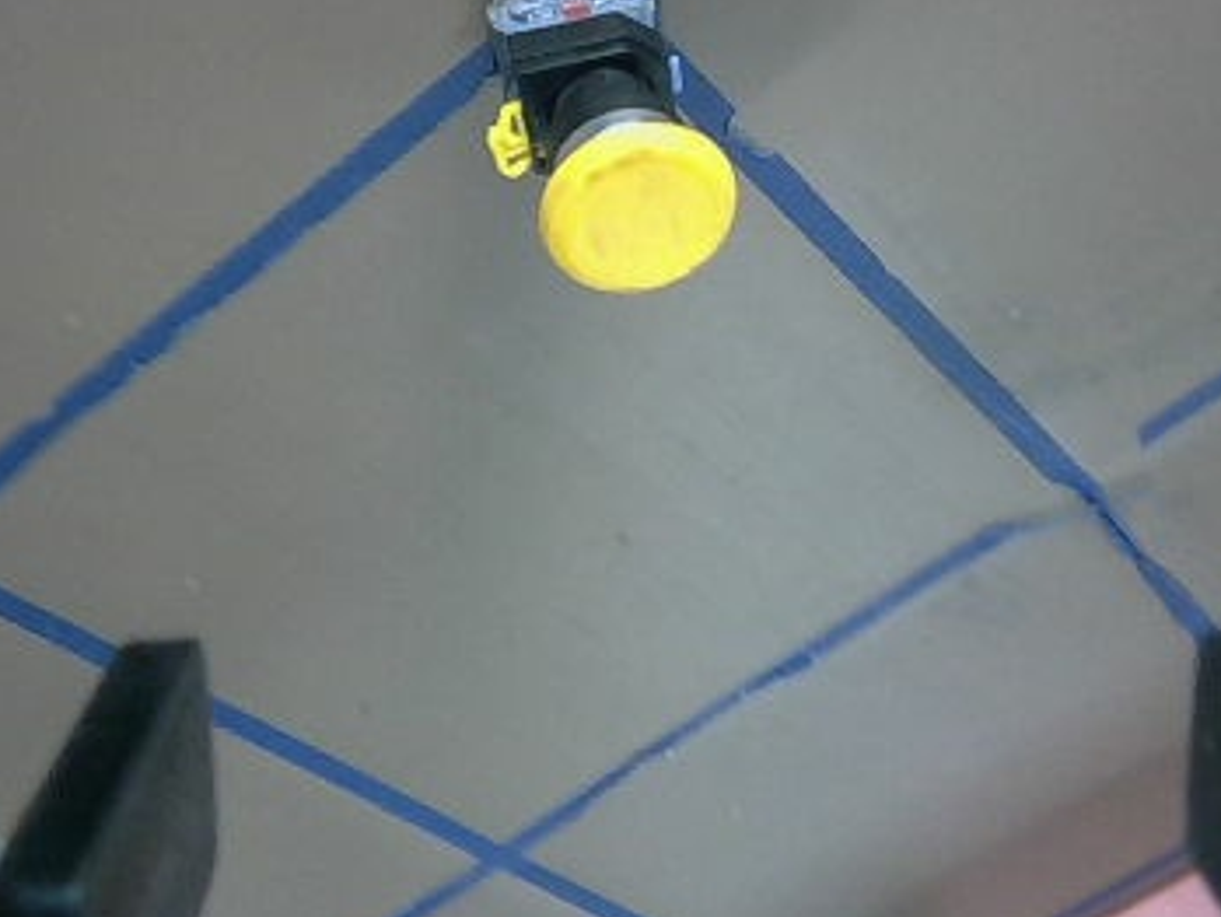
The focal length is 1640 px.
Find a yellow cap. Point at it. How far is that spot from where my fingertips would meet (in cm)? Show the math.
Where the fingertips would meet: at (694, 657), depth ≈ 15.9 cm
Yellow cap: at (638, 204), depth ≈ 30.2 cm
Forward = object depth - fingertip depth = 30.2 - 15.9 = 14.3 cm
Right of the fingertips ≈ 0.0 cm
Down from the fingertips ≈ -4.9 cm
Distance = √(forward² + right² + down²) = √(14.3² + 0.0² + (-4.9)²) = 15.1 cm
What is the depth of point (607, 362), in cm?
43.0
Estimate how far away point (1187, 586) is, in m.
0.541
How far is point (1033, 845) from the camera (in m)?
0.632
